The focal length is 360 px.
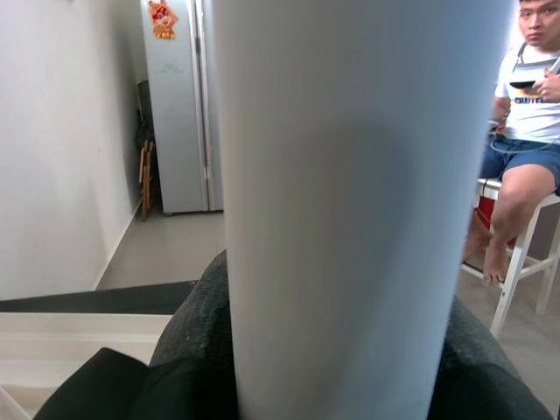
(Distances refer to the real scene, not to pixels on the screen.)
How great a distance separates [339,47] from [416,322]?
4.3 cm

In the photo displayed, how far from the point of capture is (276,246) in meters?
0.054

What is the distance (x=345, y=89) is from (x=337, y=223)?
0.059 feet

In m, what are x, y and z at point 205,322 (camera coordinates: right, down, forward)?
(-0.015, 0.022, 0.069)

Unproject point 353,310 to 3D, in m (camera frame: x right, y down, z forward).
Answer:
(0.011, 0.015, 0.055)

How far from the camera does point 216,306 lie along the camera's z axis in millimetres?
70

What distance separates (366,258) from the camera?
5.2 cm

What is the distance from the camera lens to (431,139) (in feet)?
0.154

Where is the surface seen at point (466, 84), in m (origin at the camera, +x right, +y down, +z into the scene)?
(0.024, -0.016, 0.046)

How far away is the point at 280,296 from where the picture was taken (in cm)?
5.6

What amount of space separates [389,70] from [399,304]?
3.4 cm

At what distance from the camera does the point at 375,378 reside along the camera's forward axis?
0.059 m

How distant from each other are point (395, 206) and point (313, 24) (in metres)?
0.026

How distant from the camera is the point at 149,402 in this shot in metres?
0.060

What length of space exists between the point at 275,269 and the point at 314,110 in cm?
2.5

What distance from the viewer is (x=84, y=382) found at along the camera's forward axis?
0.062 metres

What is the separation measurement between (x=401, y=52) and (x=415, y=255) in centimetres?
2.8

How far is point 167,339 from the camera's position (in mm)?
70
